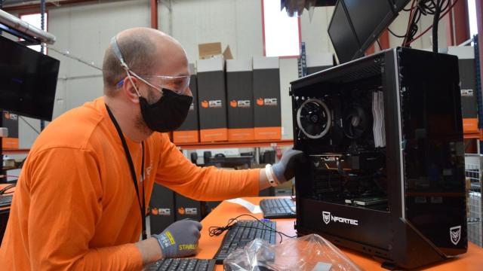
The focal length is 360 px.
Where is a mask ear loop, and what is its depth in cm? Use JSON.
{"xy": [122, 62], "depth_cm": 78.0}
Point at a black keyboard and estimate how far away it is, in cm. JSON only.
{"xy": [244, 236], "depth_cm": 86.1}
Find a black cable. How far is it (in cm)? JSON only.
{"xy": [233, 223], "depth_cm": 99.1}
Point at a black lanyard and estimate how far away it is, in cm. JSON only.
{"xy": [133, 169], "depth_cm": 80.5}
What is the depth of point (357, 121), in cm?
84.1
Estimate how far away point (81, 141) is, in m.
0.683
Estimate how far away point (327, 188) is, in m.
0.872
